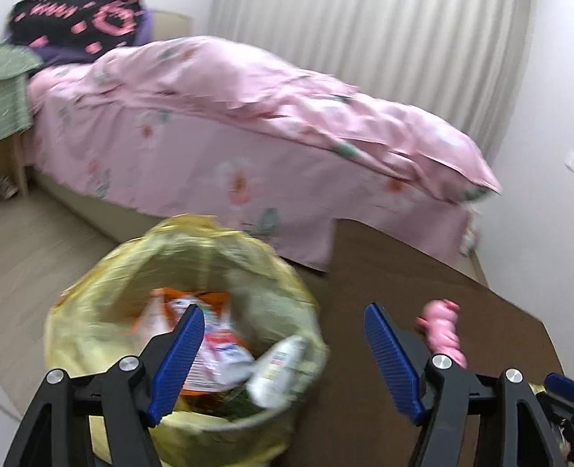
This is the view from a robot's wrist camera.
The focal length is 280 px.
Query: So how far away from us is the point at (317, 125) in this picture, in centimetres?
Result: The point at (317, 125) sits 49.2 centimetres from the camera.
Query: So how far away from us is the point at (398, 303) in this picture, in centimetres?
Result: The point at (398, 303) sits 28.7 centimetres from the camera.
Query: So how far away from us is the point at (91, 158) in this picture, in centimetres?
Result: The point at (91, 158) sits 72.4 centimetres from the camera.
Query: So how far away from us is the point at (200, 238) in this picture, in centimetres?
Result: The point at (200, 238) sits 30.5 centimetres from the camera.
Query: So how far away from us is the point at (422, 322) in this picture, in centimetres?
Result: The point at (422, 322) sits 26.0 centimetres from the camera.
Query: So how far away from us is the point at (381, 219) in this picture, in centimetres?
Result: The point at (381, 219) sits 50.2 centimetres from the camera.
